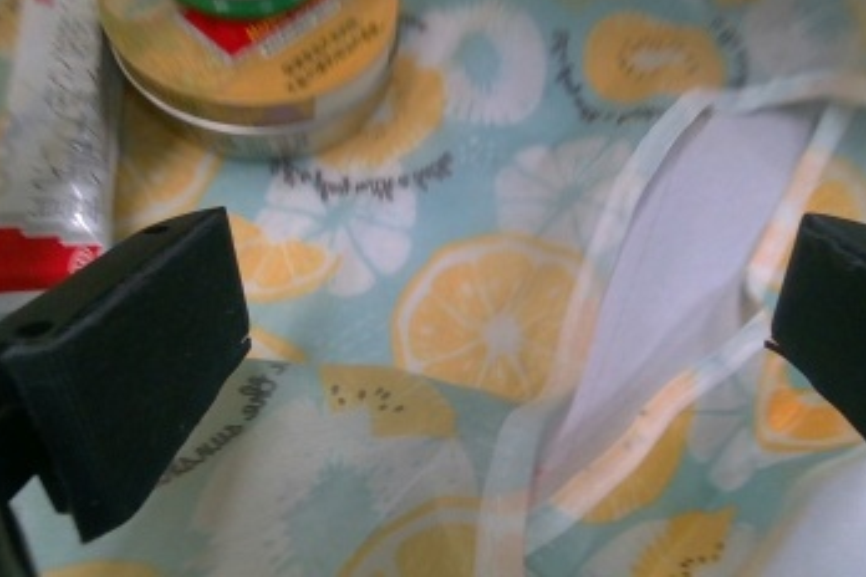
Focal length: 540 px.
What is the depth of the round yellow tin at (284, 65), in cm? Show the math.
Actual size ≈ 6.1 cm
Endpoints: (120, 65), (389, 65)
Size in pixels = 389 - 120 = 269 px
Distance from the camera = focal length · actual size / size in pixels = 540 · 6.1 / 269 = 12.2 cm
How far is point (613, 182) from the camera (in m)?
0.147
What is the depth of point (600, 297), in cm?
14.1
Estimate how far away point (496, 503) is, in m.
0.090
